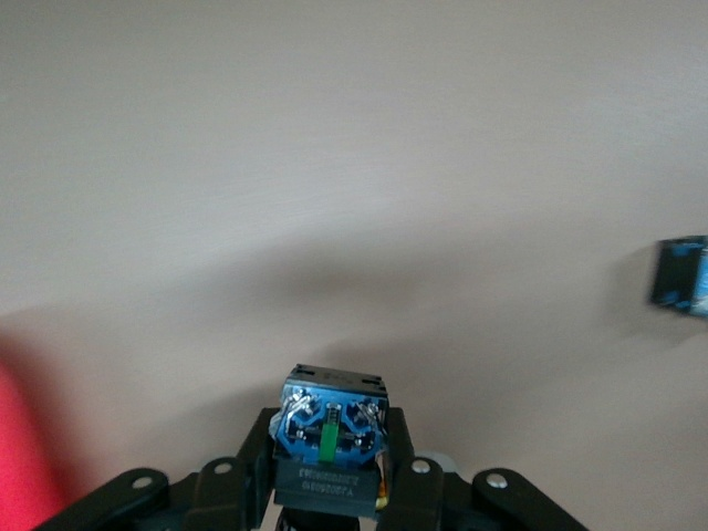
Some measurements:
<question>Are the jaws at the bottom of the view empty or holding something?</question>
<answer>Holding something</answer>
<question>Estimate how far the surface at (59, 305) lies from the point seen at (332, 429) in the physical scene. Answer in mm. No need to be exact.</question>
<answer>148</answer>
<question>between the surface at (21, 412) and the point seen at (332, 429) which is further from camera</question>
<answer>surface at (21, 412)</answer>
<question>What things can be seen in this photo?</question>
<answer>There is a black gripper, two small black and blue blocks, a blurry red object and a plain pale surface.</answer>
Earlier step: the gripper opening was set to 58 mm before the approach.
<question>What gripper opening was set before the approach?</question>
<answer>The gripper opening was set to 58 mm.</answer>
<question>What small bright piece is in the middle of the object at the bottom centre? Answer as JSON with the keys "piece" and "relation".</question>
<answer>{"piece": "green tab", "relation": "in the middle of the object"}</answer>
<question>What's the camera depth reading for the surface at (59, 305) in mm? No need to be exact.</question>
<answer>194</answer>
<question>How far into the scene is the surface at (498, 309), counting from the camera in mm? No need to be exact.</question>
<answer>211</answer>
